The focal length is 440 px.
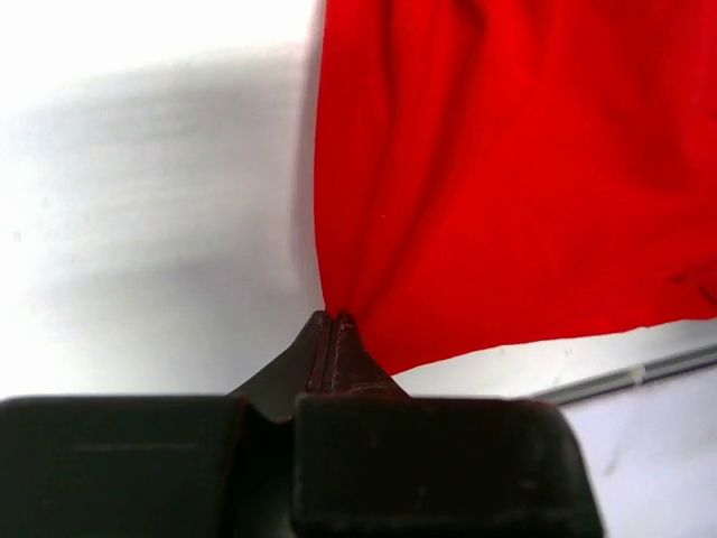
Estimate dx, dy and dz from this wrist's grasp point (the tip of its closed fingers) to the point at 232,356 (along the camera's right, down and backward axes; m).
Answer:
(-0.040, 0.015, -0.020)

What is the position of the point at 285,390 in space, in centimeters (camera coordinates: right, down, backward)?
(-1.2, 2.2, -8.2)

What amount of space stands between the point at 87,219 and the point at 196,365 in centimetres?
6.6

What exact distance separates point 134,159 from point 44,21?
36mm

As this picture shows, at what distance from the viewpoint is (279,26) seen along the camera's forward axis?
117mm

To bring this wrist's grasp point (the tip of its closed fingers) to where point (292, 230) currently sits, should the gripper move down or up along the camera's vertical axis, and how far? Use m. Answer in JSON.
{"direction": "up", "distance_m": 0.031}

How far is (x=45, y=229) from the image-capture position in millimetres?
128

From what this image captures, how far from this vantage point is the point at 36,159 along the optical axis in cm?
11.9

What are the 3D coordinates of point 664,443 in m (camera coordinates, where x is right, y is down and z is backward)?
(0.211, 0.114, -0.292)

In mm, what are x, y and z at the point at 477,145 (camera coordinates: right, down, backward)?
(41, -41, -140)

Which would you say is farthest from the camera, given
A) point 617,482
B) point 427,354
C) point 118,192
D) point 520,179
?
point 617,482

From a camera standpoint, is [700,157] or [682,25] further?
[700,157]

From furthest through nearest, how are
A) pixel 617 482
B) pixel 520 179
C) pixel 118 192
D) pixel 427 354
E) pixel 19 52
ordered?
1. pixel 617 482
2. pixel 427 354
3. pixel 520 179
4. pixel 118 192
5. pixel 19 52

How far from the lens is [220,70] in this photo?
0.389 feet

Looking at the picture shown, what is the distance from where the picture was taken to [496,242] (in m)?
0.160

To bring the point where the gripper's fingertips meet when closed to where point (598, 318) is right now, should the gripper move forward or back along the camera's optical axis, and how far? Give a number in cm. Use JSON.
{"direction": "forward", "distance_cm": 4.5}

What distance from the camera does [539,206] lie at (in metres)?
0.158

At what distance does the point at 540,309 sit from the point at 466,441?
16.4cm

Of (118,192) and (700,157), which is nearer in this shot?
(118,192)

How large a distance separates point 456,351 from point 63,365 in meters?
0.148

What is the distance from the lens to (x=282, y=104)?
0.127 metres

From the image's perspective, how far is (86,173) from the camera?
0.123 meters

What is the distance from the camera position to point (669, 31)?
136 millimetres

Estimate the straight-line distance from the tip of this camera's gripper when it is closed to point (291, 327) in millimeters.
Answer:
26

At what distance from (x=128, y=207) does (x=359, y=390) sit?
94 millimetres

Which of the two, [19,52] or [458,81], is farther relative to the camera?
[458,81]

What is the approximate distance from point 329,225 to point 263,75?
0.048m
